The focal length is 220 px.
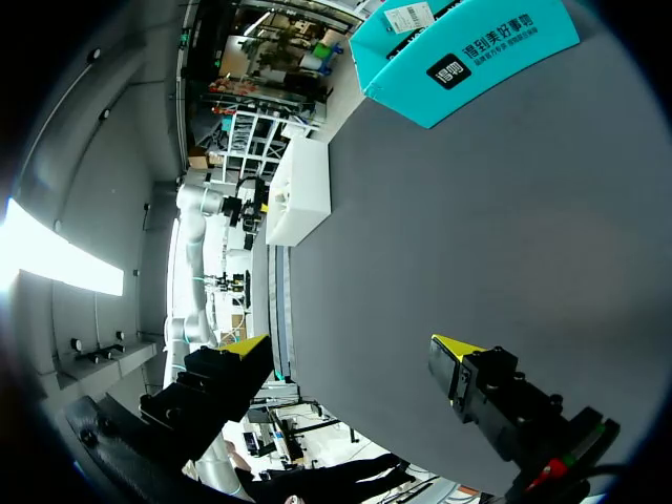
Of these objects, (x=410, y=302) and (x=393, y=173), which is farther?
(x=393, y=173)

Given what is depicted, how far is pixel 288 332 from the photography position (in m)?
1.073

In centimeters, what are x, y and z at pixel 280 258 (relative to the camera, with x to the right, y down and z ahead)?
(-44.4, 0.2, 133.4)

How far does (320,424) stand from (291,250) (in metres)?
1.689

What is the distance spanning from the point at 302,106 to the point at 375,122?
323.4 cm

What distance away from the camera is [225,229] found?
12.148 ft

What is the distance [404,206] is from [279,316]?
1.132m

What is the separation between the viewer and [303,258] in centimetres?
88.7

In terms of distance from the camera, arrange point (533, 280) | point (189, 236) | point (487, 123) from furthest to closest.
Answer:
point (189, 236)
point (487, 123)
point (533, 280)

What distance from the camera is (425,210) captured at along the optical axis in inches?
14.59

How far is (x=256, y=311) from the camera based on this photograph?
2143 millimetres

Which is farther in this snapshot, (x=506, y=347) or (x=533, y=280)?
(x=506, y=347)

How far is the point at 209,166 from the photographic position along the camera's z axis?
13.131ft

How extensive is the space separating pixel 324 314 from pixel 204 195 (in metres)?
0.633

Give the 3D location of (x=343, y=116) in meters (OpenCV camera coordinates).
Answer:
(-0.102, -1.836, 2.416)

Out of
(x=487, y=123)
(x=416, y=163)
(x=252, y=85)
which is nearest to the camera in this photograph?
(x=487, y=123)

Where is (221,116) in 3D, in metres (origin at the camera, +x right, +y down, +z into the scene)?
(-2.036, -2.221, 2.451)

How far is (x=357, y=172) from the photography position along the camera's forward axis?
572 millimetres

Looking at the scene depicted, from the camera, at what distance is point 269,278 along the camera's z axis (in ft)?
5.106

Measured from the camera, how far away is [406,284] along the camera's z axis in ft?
1.321

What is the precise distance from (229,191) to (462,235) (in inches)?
207.45

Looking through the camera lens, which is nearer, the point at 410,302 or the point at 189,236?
the point at 410,302

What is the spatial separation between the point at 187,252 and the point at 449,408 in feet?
3.078
